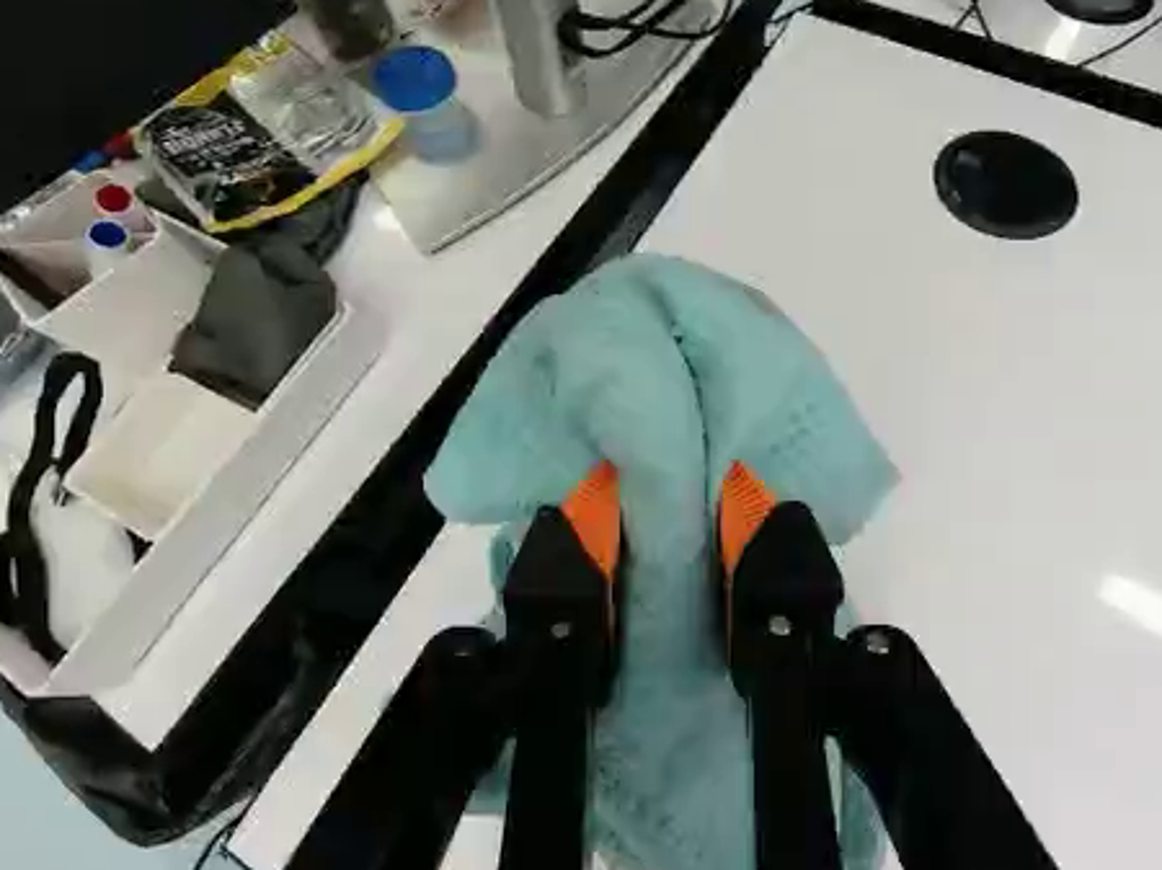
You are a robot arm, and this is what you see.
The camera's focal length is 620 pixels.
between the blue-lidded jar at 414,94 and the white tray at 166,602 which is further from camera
The blue-lidded jar
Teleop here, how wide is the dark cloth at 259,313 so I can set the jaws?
Approx. 6.7 centimeters
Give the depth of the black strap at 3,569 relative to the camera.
Approx. 32.5 centimeters
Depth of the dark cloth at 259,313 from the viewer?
Approx. 33.4 centimeters
